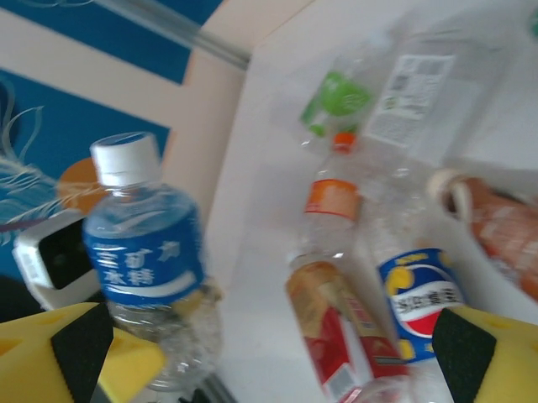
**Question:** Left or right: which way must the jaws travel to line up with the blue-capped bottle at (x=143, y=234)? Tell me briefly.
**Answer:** Confirmed: left.

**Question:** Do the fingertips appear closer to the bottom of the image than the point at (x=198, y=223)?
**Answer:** Yes.

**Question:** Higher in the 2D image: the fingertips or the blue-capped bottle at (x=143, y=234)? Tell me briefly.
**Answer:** In the 2D image, the blue-capped bottle at (x=143, y=234) appears higher than the fingertips.

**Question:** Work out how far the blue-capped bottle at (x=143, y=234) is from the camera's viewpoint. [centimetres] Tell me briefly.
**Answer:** Maybe 16.7 cm.

